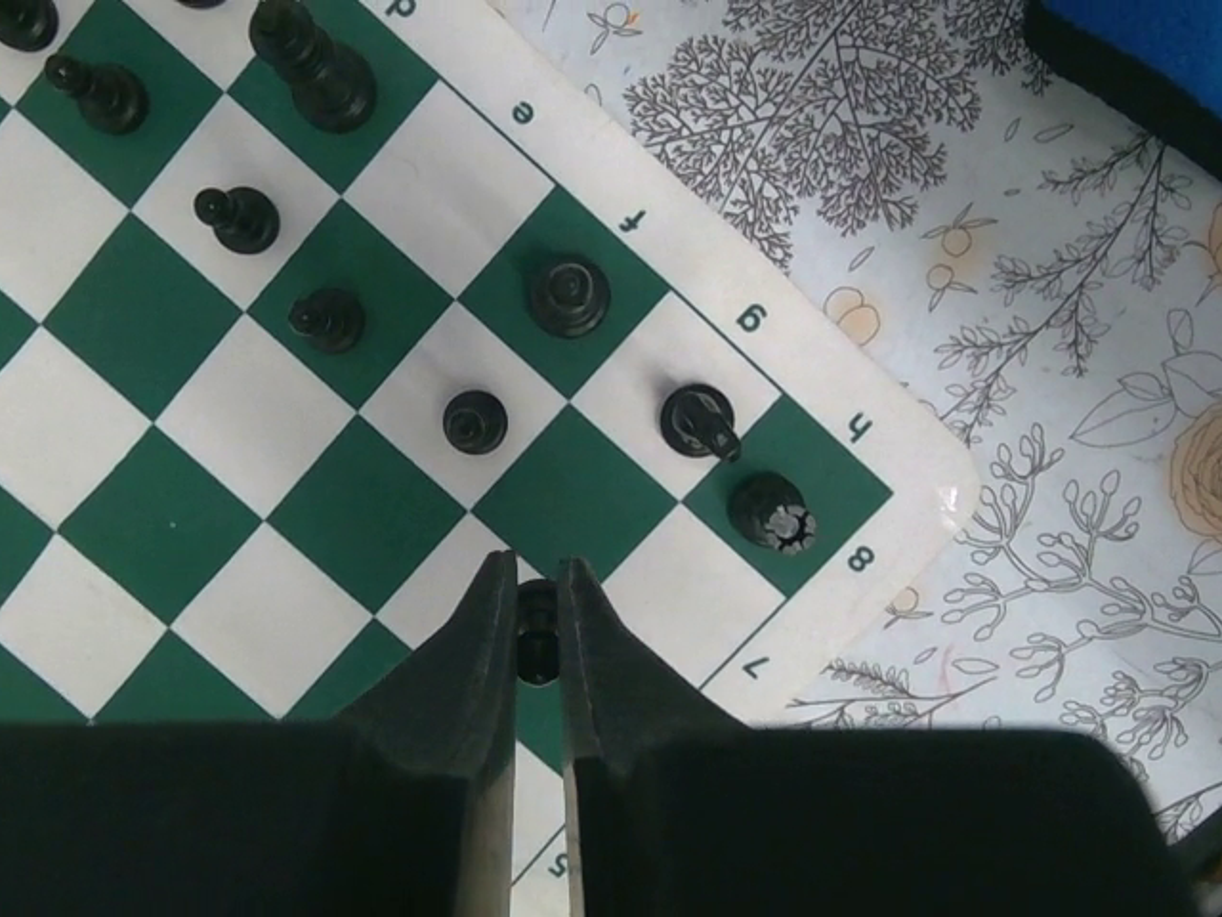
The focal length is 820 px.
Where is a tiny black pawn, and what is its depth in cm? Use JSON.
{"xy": [233, 211], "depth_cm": 18.4}
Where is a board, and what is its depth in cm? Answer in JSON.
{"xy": [115, 514], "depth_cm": 20.9}
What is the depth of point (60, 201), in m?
0.200
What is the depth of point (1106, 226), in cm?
19.6
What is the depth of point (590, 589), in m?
0.121
